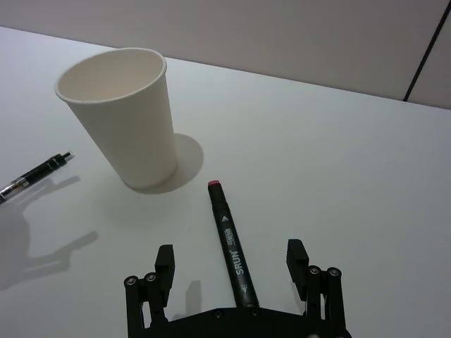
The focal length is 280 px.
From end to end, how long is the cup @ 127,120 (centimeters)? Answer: 12.6
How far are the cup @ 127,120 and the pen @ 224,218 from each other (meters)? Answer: 0.116
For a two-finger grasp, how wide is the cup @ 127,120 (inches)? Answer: 3.1
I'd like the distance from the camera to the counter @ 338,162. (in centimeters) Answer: 30.3
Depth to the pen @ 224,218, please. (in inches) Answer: 9.7
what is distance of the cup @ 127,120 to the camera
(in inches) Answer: 8.7
